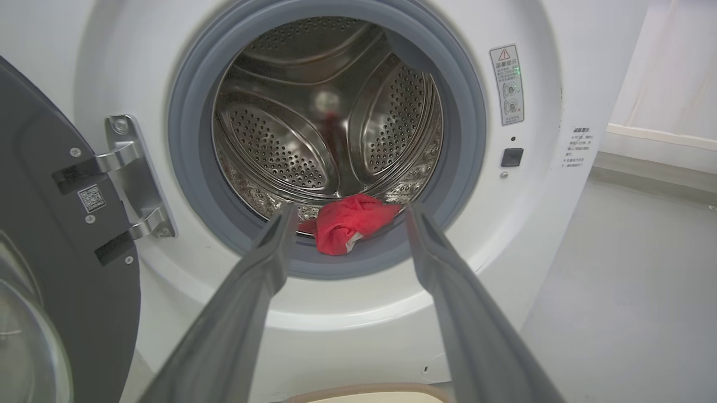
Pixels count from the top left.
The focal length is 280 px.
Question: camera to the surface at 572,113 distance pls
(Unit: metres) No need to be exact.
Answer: about 0.29 metres

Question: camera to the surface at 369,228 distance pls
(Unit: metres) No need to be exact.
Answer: about 0.39 metres

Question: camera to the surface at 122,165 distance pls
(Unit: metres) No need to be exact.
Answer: about 0.26 metres

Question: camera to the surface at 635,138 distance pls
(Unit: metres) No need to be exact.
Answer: about 1.43 metres

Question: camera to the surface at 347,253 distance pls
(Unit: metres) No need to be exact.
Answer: about 0.40 metres

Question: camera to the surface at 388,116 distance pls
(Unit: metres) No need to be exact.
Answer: about 0.70 metres

